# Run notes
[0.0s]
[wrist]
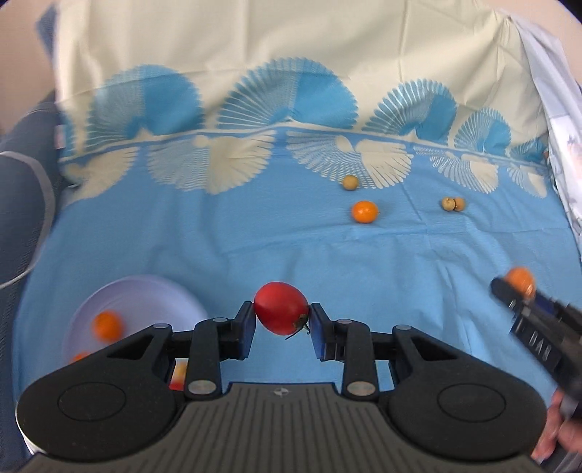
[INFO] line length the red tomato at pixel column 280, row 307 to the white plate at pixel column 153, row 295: 0.231 meters
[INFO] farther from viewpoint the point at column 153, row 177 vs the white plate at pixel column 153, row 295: the point at column 153, row 177
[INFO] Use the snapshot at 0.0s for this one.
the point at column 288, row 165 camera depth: 0.467 meters
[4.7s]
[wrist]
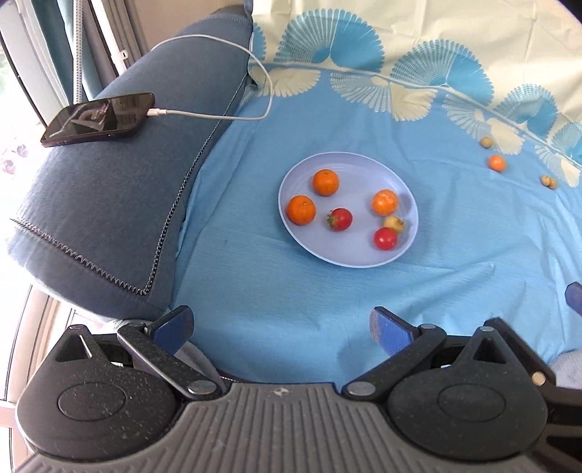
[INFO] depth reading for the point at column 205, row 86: 0.365 meters
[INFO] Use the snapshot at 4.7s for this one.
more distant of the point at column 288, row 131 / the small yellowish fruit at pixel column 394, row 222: the point at column 288, row 131
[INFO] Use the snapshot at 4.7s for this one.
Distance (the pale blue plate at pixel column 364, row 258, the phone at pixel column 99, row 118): 0.371 meters
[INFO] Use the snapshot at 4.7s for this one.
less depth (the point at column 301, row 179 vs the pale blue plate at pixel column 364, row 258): the pale blue plate at pixel column 364, row 258
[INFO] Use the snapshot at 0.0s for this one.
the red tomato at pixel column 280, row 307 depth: 0.132 meters
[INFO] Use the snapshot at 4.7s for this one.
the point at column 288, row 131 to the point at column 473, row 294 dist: 0.400 meters
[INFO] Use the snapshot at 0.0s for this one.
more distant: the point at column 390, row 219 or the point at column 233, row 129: the point at column 233, row 129
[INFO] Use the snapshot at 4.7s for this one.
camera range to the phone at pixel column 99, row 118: 0.240 meters
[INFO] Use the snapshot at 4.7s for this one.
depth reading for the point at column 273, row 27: 0.464 meters
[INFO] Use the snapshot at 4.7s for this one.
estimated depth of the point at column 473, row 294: 0.297 meters
